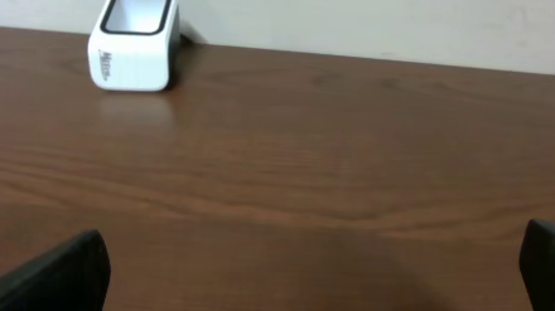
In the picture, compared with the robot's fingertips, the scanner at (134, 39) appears higher.
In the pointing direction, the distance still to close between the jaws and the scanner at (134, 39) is 36.8 centimetres.
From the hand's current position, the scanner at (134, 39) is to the left.
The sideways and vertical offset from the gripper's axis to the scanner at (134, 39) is 19.2 centimetres left and 4.0 centimetres down.
